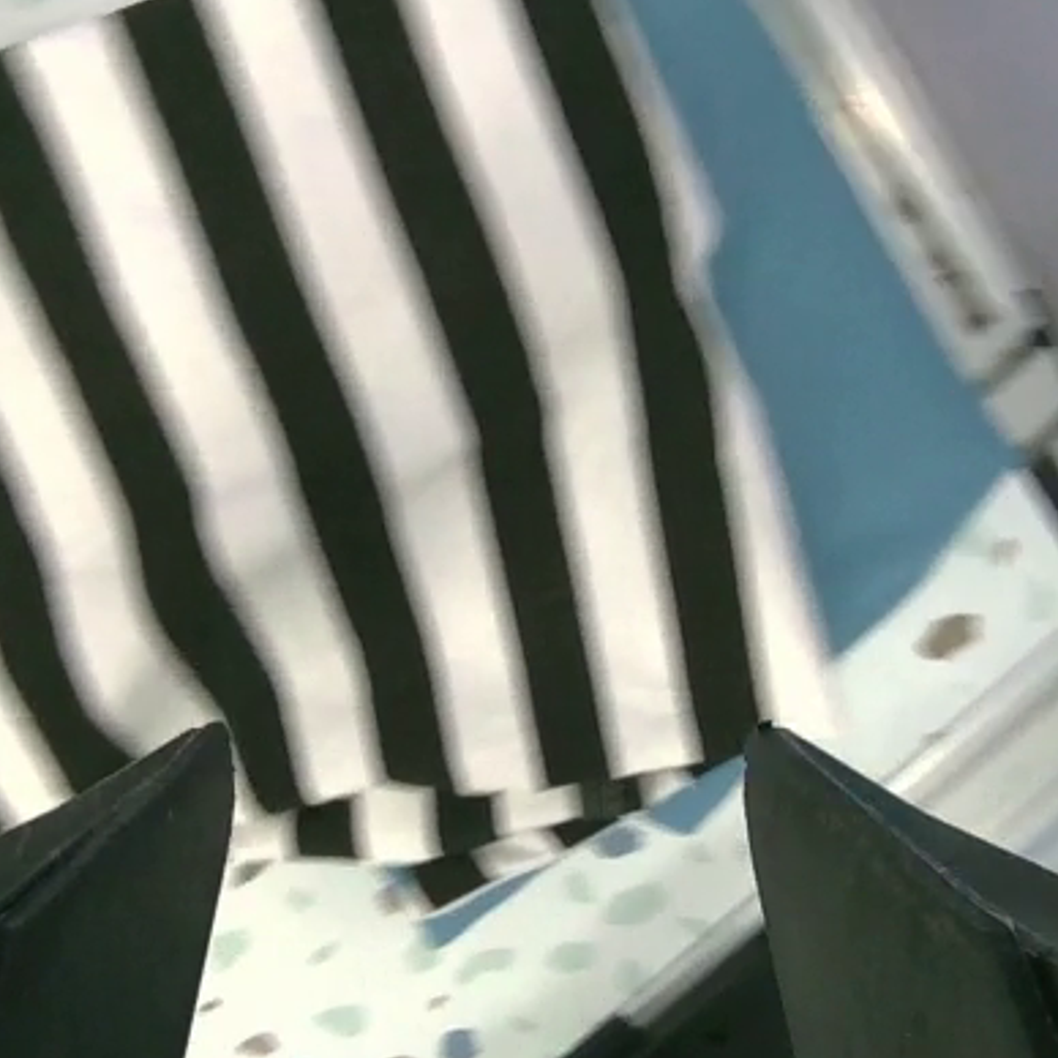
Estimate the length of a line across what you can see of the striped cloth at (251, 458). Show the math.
Real size ≈ 21.1 cm
Edge pixels: (95, 24), (396, 860)
Size in pixels = sqrt((396 - 95)^2 + (860 - 24)^2) = 889 px
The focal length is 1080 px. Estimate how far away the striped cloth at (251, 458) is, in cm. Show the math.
Depth = focal length * real size / size in pixels = 1080 * 21.1 / 889 = 25.6 cm
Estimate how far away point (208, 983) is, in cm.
32.8
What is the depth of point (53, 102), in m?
0.237
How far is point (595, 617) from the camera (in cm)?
28.0
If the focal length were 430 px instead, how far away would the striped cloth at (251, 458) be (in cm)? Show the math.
Depth = focal length * real size / size in pixels = 430 * 21.1 / 889 = 10.2 cm
